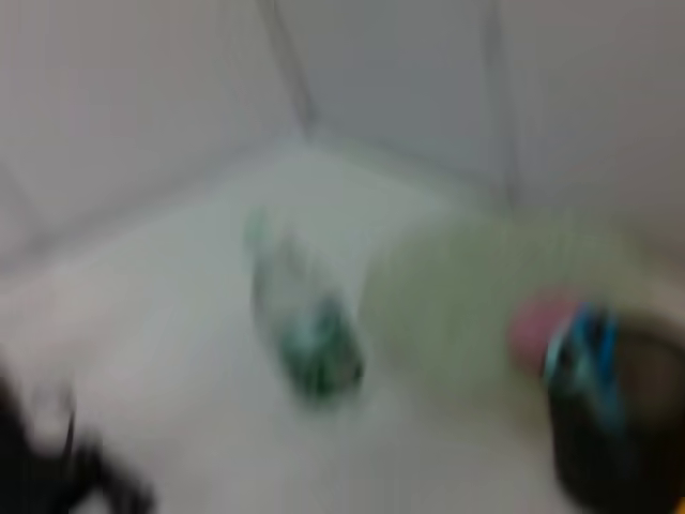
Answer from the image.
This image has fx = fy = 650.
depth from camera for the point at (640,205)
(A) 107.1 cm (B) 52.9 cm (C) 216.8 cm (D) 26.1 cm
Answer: B
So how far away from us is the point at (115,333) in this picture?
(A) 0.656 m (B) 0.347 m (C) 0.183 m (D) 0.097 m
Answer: A
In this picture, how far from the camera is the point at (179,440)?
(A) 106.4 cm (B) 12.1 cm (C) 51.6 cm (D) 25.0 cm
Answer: C
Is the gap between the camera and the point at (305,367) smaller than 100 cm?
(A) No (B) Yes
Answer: B
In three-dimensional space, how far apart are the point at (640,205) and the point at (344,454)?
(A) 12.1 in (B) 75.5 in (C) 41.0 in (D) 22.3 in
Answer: A
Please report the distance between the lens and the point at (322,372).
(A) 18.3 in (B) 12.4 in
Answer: A
